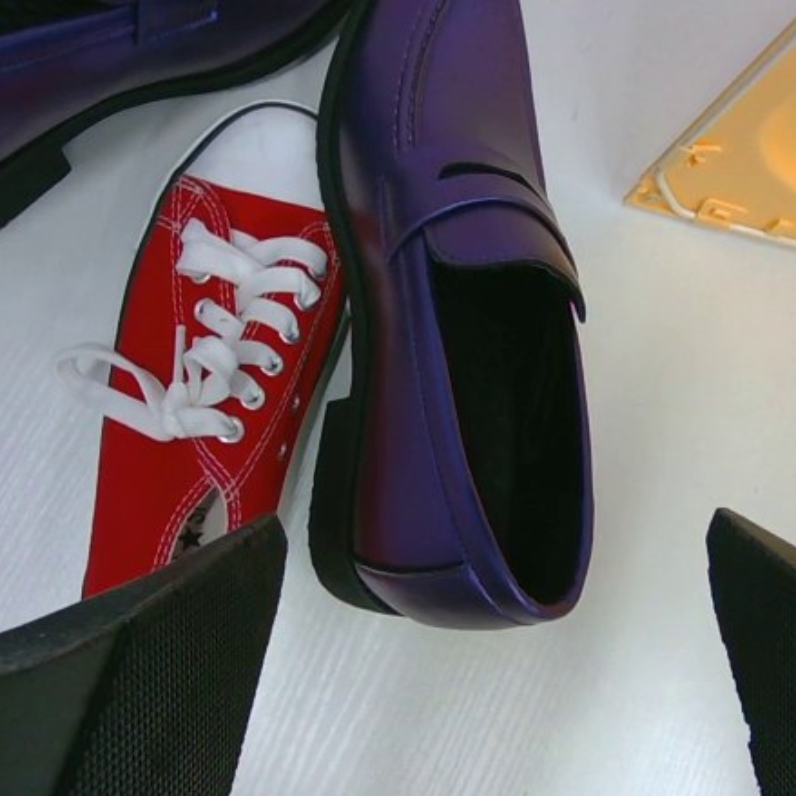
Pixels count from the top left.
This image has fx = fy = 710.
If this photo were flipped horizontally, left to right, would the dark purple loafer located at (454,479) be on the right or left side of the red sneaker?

Left.

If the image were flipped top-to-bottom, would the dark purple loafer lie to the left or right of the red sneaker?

Right.

